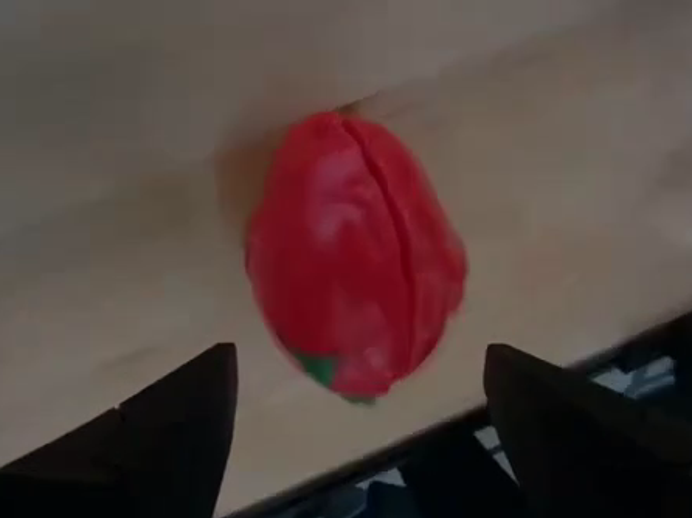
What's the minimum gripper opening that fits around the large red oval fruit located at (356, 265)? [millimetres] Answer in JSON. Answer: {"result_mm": 41}
